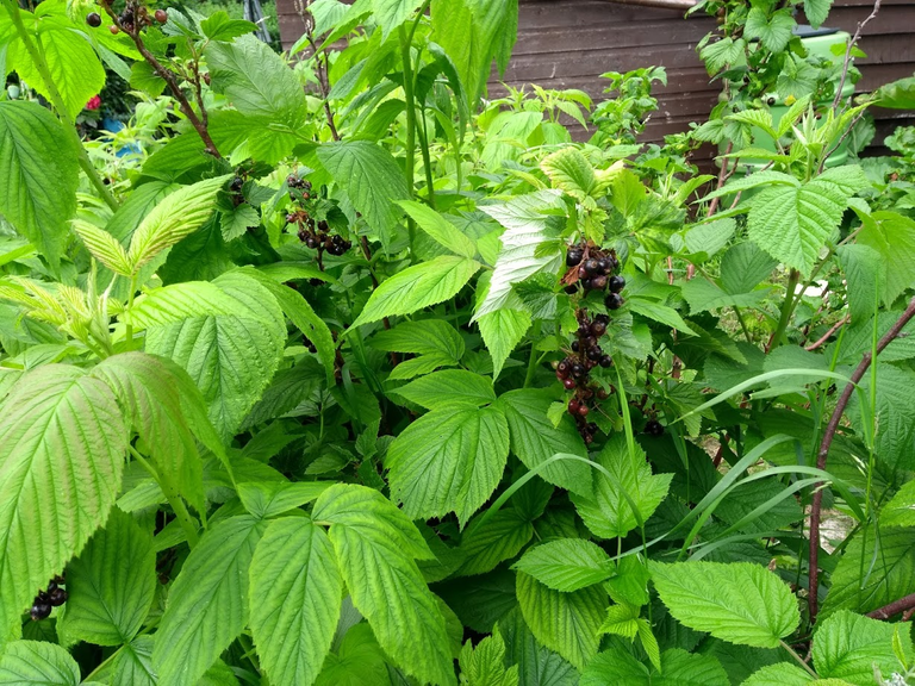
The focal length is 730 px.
Operator: Camera distance of the cluster of blackcurrants at <583, 369>? Answer in a sentence.
Robot: The distance from the camera to the cluster of blackcurrants at <583, 369> is 43.4cm.
Operator: Under 60cm from the camera, the yellow-green young leaf at <388, 578>? (yes/no)
Robot: yes
Operator: Range to the green leaf at <217, 340>? Answer in a sentence.
Robot: Along the camera's viewing axis, the green leaf at <217, 340> is 39.9cm out.
